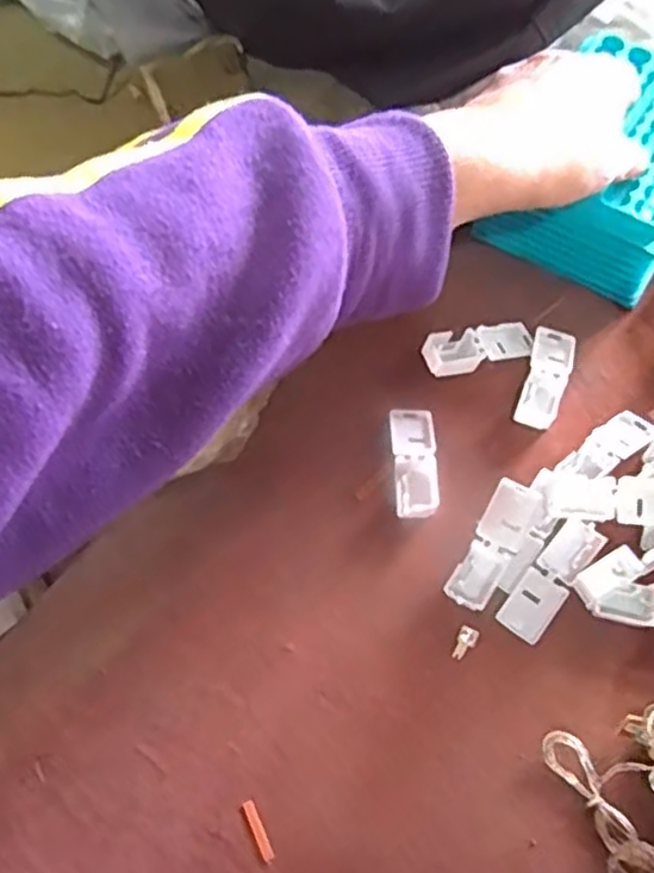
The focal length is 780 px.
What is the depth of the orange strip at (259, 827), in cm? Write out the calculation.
Edges: (245, 800), (270, 864)
Actual span ~ 2.5 cm
Span in pixels = sqrt((270 - 245)**2 + (864 - 800)**2) = 69 px
Depth = focal length * actual span / span in pixels = 780 * 2.5 / 69 = 28.3 cm
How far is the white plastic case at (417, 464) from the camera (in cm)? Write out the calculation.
Edges: (410, 409), (417, 519)
Actual span ~ 5.0 cm
Span in pixels = sqrt((417 - 410)**2 + (519 - 409)**2) = 110 px
Depth = focal length * actual span / span in pixels = 780 * 5.0 / 110 = 35.5 cm
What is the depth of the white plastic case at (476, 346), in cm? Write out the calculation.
Edges: (422, 357), (532, 341)
Actual span ~ 5.4 cm
Span in pixels = sqrt((532 - 422)**2 + (357 - 341)**2) = 111 px
Depth = focal length * actual span / span in pixels = 780 * 5.4 / 111 = 37.9 cm
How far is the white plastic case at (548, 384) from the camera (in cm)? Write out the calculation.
Edges: (559, 330), (533, 429)
Actual span ~ 4.9 cm
Span in pixels = sqrt((559 - 533)**2 + (429 - 330)**2) = 102 px
Depth = focal length * actual span / span in pixels = 780 * 4.9 / 102 = 37.5 cm
